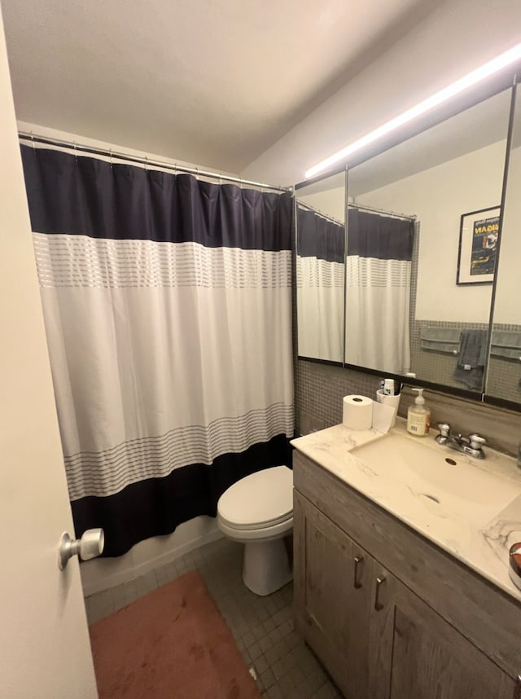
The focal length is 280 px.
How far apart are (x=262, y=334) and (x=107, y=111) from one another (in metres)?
1.33

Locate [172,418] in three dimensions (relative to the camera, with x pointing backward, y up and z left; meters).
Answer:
(-1.57, -0.38, 0.49)

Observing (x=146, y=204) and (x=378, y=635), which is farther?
(x=146, y=204)

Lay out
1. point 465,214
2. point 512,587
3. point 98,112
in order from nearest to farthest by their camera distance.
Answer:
point 512,587 → point 465,214 → point 98,112

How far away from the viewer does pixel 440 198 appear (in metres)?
1.11

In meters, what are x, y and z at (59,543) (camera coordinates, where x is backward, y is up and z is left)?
(-0.60, -0.42, 0.43)

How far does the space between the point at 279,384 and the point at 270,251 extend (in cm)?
86

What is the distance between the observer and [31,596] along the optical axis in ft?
1.51

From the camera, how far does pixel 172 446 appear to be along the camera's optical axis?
1579mm

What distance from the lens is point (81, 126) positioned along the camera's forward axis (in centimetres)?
142

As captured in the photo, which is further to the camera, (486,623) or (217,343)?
(217,343)

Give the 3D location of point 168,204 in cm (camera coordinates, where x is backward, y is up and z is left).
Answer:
(-143, 73, 47)

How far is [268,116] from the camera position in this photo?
53.9 inches

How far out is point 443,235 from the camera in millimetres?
1120

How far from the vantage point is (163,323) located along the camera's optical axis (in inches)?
58.3

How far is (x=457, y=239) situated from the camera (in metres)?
1.07

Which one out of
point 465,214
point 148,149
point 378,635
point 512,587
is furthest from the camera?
point 148,149

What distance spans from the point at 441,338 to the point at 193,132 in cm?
159

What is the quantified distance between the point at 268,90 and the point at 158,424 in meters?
1.64

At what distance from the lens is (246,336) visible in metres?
1.75

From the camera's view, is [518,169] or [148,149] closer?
[518,169]

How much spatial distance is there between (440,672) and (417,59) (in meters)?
1.83

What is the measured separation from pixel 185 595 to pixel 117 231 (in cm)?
188
